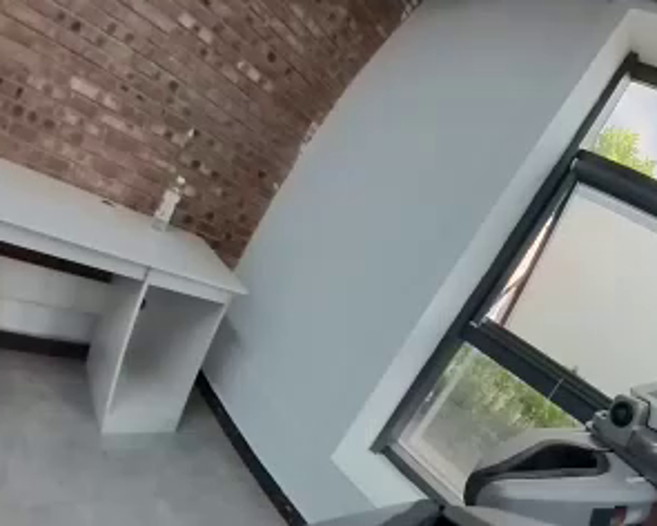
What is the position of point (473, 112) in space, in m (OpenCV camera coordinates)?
(0.567, -0.666, 1.335)

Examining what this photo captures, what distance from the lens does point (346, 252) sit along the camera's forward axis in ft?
4.967

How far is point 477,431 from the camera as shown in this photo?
1.112m

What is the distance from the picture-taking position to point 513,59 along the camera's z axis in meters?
1.309

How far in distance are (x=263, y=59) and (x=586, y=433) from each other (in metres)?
1.915

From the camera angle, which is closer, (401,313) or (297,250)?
(401,313)

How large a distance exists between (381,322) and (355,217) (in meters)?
0.512

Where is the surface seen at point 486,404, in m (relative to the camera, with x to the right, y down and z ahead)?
(0.600, 0.544, 1.123)

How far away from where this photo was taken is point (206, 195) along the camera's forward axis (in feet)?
5.870

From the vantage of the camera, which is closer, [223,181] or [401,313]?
[401,313]

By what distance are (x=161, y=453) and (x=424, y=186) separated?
1.599 meters

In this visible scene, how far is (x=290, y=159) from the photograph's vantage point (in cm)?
197.2

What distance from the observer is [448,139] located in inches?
53.79

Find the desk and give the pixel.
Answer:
[38, 201]

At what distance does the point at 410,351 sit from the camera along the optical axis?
47.70 inches

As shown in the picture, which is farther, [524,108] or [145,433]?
[145,433]

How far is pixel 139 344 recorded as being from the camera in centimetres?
159.1

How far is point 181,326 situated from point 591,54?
2088mm
